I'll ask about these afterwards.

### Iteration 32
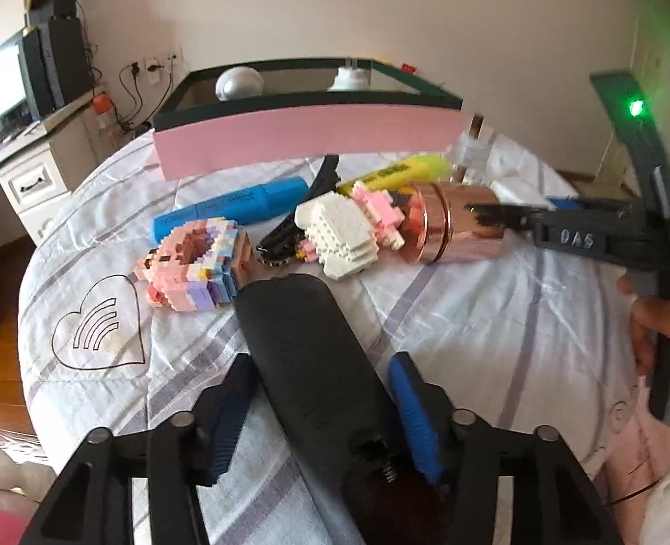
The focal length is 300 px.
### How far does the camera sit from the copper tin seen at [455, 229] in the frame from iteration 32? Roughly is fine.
14 centimetres.


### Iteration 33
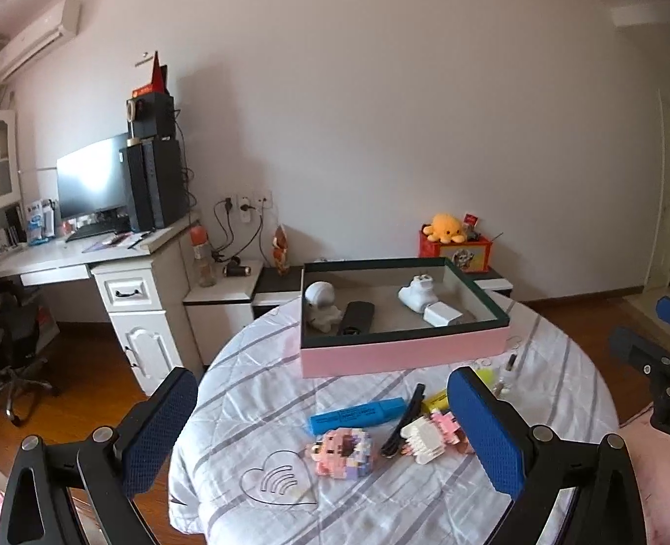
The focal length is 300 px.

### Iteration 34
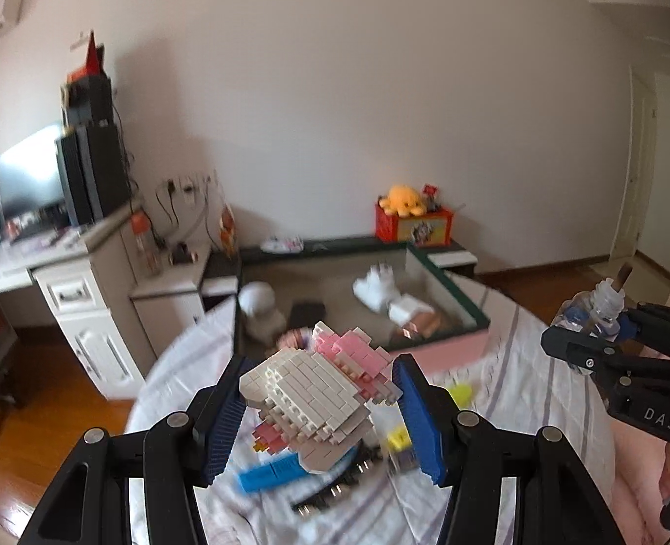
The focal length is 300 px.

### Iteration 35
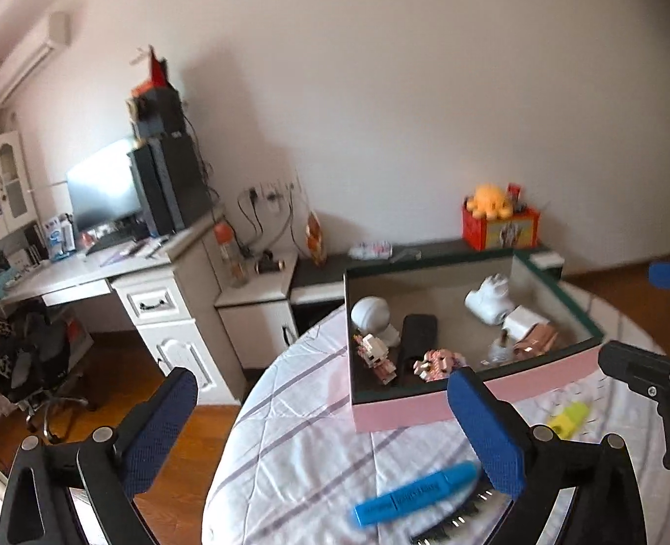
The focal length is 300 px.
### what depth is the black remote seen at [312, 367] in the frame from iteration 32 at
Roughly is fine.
10 centimetres.

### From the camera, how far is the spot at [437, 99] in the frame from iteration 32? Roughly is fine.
24 centimetres.

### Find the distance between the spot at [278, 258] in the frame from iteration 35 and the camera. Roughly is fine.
136 centimetres.

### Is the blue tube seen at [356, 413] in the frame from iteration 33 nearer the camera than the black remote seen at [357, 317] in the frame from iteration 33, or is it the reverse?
The blue tube.

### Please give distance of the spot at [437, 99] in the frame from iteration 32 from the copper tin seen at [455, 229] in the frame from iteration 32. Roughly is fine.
17 centimetres.

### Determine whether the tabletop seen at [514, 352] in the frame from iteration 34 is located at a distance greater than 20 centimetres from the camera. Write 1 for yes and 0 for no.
1

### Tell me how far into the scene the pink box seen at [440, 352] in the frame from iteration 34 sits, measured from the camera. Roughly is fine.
30 centimetres.

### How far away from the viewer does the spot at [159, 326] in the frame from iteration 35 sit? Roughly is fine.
96 centimetres.

